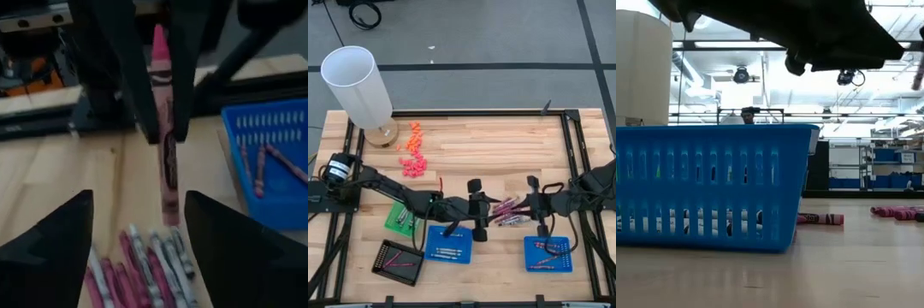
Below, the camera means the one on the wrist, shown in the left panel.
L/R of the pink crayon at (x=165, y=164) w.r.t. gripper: Right.
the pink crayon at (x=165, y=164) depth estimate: 124 millimeters.
